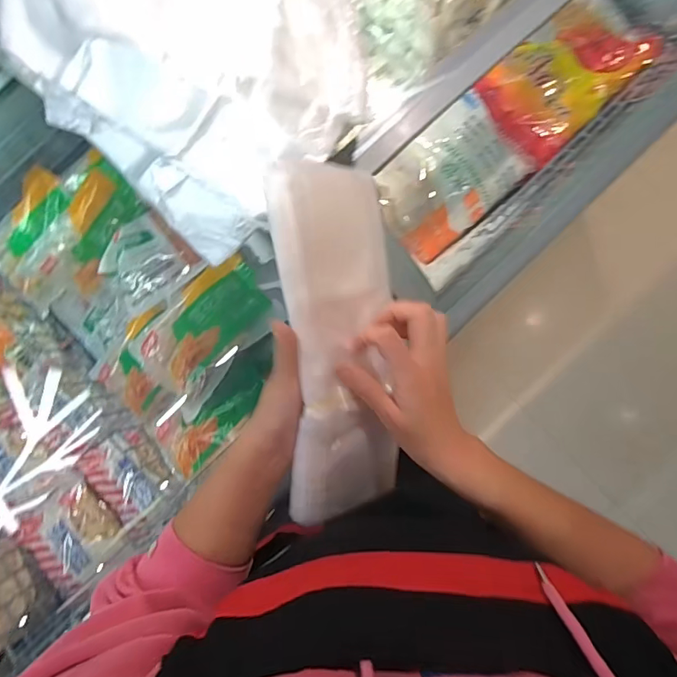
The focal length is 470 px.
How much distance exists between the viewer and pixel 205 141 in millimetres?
498

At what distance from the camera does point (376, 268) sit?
420mm

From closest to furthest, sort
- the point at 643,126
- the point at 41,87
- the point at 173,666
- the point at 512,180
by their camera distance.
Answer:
the point at 173,666, the point at 41,87, the point at 643,126, the point at 512,180

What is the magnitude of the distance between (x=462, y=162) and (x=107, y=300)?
2.540ft

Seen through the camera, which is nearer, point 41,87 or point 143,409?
point 41,87

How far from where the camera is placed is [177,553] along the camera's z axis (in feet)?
1.267

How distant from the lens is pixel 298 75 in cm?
50.3

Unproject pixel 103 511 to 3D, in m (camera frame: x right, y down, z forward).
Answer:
(-0.511, 0.378, 1.016)

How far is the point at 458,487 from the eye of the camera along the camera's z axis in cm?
39.5

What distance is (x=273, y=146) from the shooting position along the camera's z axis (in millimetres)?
516

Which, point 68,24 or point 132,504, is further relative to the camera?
point 132,504

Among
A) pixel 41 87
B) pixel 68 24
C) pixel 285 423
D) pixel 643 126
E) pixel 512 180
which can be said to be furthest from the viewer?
pixel 512 180

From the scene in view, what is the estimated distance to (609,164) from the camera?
816 millimetres

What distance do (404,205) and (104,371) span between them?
68.9 centimetres

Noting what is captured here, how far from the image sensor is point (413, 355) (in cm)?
38.5

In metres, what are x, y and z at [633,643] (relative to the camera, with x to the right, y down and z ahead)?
(0.146, 0.151, 0.234)

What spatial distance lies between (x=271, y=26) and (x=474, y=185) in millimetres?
510

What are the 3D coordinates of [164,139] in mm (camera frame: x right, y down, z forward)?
(-187, -214, 504)

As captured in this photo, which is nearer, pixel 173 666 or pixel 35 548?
pixel 173 666

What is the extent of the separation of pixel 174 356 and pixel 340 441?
21.78 inches

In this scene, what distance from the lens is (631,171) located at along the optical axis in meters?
2.028

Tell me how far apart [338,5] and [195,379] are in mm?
603

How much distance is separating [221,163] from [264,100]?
0.265 feet
